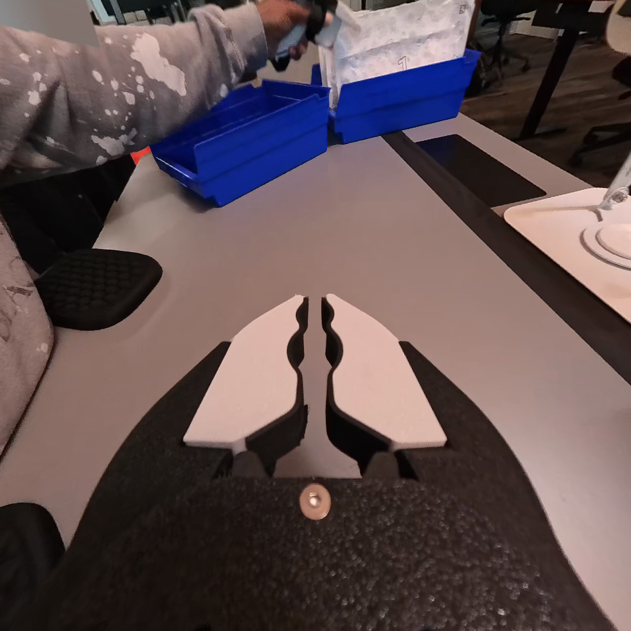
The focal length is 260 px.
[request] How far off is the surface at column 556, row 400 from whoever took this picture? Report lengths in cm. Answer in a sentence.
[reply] Seen from the camera, the surface at column 556, row 400 lies at a depth of 21.3 cm.
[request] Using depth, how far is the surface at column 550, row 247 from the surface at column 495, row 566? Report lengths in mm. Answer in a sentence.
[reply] The distance separating the surface at column 550, row 247 and the surface at column 495, row 566 is roughly 384 mm.
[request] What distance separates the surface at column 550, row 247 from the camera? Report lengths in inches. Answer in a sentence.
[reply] The surface at column 550, row 247 has a depth from the camera of 12.2 in.
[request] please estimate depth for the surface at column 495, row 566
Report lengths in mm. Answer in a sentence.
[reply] The surface at column 495, row 566 appears at a camera distance of 42 mm.
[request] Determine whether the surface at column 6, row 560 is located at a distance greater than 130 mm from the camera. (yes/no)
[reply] Yes
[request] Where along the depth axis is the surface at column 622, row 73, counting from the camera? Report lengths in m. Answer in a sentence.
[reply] The camera sees the surface at column 622, row 73 at a depth of 1.397 m.
